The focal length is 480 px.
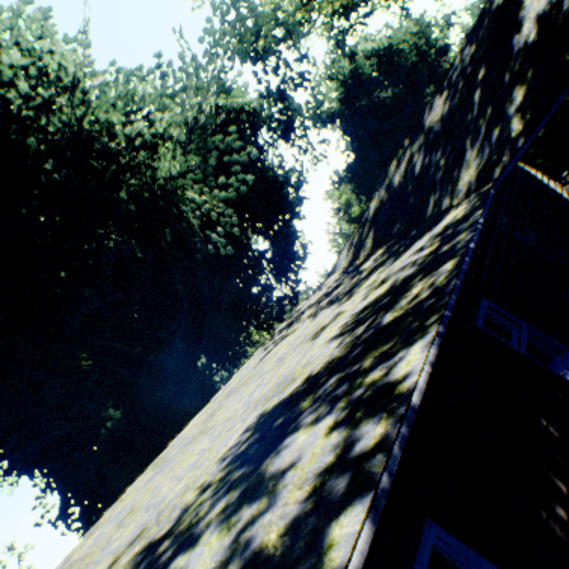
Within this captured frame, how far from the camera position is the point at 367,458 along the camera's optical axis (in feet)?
9.85

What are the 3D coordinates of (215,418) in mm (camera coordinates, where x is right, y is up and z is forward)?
(-1261, -2454, 8449)

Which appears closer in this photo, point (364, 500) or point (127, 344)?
point (364, 500)

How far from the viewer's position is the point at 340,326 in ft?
24.6

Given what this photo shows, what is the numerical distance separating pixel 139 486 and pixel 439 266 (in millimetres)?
6048

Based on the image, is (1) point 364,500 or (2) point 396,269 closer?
(1) point 364,500

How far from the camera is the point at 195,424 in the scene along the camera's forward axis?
9.56 meters

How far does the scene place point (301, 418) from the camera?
4.73 metres

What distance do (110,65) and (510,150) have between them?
42.5 ft

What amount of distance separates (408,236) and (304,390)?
20.7 ft

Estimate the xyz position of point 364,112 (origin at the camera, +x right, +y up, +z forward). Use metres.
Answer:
(11.77, 25.71, 78.99)

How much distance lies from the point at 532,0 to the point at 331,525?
1143 cm

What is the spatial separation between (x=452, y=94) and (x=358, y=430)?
11.4m

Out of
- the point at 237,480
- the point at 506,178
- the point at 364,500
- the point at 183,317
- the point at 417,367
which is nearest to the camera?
the point at 364,500

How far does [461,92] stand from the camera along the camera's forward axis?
12.3 metres

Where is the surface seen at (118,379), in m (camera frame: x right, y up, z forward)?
(-7.95, -4.59, 22.04)

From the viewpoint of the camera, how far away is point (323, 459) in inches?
136

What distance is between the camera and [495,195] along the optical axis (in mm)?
14052

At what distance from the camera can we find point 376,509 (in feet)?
8.71

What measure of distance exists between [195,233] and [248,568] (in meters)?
14.0

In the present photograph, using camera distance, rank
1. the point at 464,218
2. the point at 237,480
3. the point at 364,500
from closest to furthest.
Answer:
the point at 364,500, the point at 237,480, the point at 464,218

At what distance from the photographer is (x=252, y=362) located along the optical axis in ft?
38.1

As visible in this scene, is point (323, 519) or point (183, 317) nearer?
point (323, 519)
